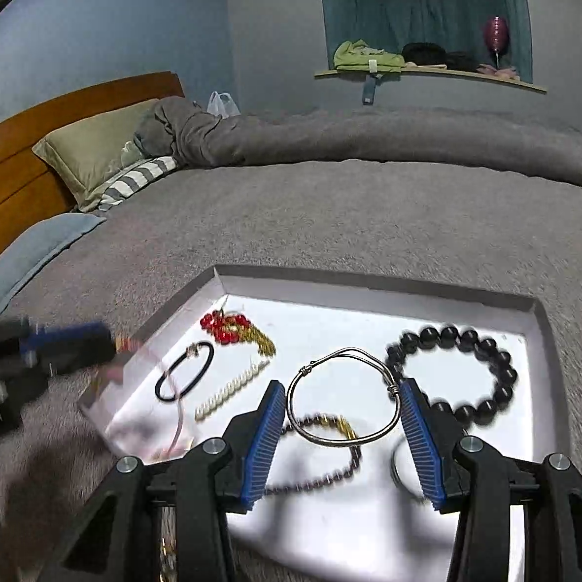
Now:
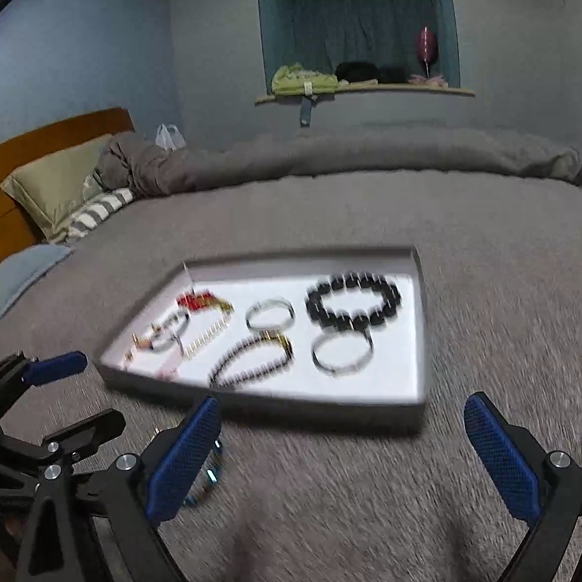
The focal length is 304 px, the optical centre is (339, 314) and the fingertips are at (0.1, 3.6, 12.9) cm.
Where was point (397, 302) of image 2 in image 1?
[513, 383]
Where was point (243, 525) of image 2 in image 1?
out of view
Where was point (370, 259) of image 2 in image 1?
[473, 305]
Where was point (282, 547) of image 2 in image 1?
out of view
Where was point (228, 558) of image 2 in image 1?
out of view
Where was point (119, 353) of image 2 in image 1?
[115, 397]
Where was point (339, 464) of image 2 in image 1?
out of view
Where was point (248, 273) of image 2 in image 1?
[299, 294]
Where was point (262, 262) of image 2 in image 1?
[320, 283]
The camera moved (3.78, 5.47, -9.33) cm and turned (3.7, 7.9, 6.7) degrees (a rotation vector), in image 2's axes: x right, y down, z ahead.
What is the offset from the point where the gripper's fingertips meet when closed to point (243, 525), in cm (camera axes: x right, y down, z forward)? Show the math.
Same point in image 1: out of view, so can't triangulate
Depth ≈ 13.4 cm
Right of the camera ≈ -5.4 cm
Down from the camera ≈ 11.8 cm
Offset = (right, down, depth) − fingertips = (-5.4, 11.8, 13.4) − (0.1, 3.6, 12.9) = (-5.5, 8.2, 0.5) cm
Is that point where the fingertips would close? no
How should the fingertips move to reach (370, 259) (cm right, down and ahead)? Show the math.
Same point in image 1: (473, 305)
Lens distortion: too large to triangulate
Depth ≈ 31.2 cm
Right of the camera = (x − centre x) × depth / focal length = (370 − 339) × 31.2 / 304 = 3.2 cm
Down from the camera = (y − centre y) × depth / focal length = (259 − 314) × 31.2 / 304 = -5.6 cm
Offset = (right, down, depth) − fingertips = (3.2, -5.6, 31.2) − (0.1, 3.6, 12.9) = (3.1, -9.2, 18.3) cm
Is that point where the fingertips would close? no
